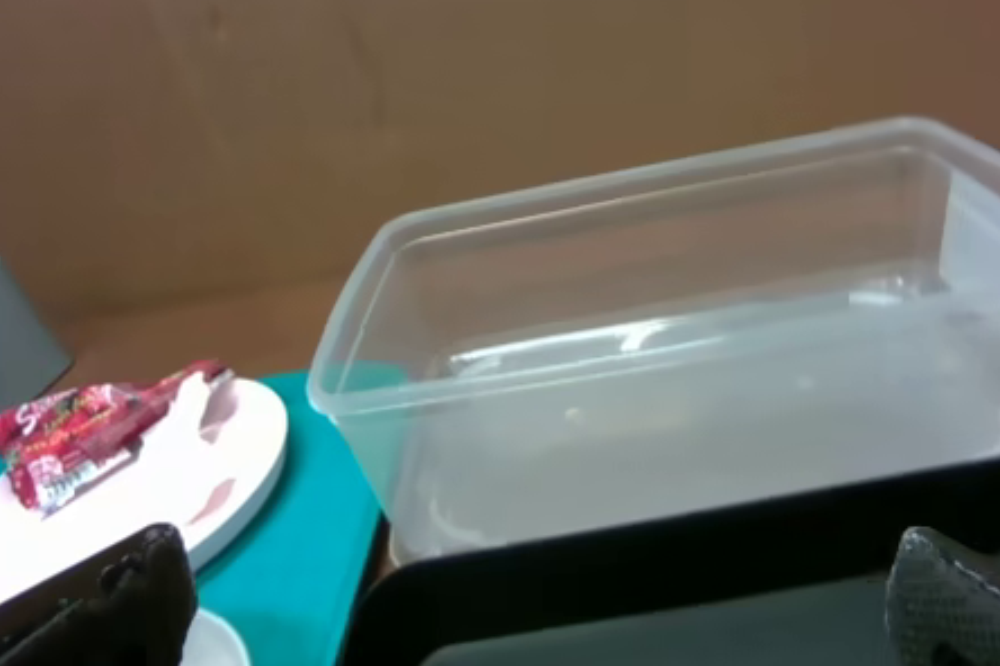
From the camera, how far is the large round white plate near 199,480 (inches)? 16
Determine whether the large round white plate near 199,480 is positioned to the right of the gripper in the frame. no
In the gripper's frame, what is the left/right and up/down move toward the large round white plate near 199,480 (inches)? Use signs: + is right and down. (-8, 8)
